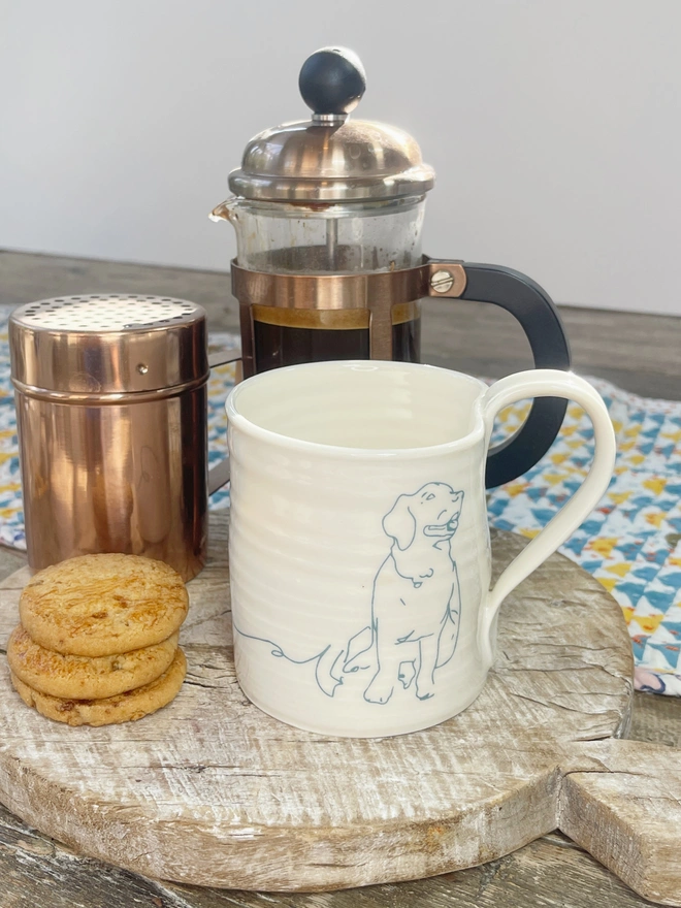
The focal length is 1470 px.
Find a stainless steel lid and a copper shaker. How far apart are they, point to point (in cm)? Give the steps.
Stainless steel lid: pixel (332, 147), depth ≈ 54.4 cm
Copper shaker: pixel (112, 426), depth ≈ 54.0 cm
Gap across the image ≈ 13.1 cm
Depth gap = 54.4 - 54.0 = 0.4 cm
Straight-line distance = √(gap across the image² + depth gap²) = √(13.1² + 0.4²) = 13.1 cm
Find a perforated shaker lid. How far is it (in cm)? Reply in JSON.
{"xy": [108, 345], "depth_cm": 52.8}
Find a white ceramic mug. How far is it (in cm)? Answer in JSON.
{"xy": [376, 538], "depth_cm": 45.8}
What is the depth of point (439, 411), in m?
0.518
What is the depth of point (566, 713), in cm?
48.8
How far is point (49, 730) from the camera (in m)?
0.477
